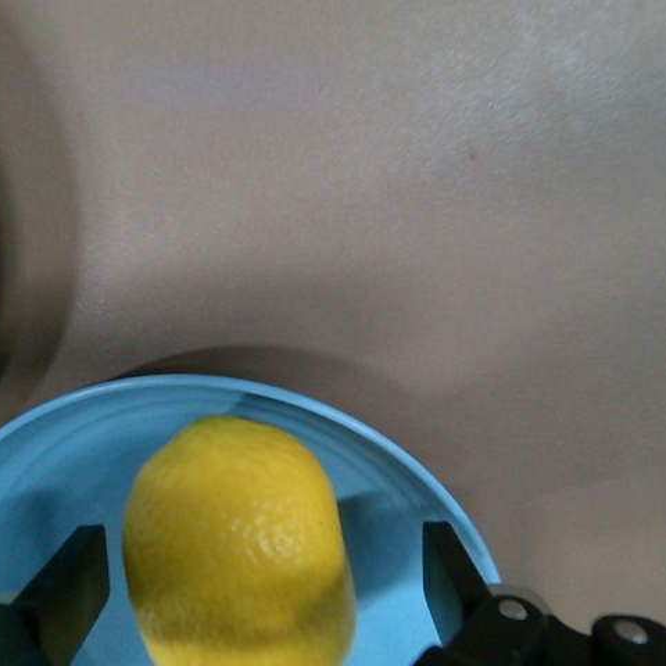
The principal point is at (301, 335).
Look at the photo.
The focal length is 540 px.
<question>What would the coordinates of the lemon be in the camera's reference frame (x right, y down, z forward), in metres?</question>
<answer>-0.015, 0.055, 0.124</answer>
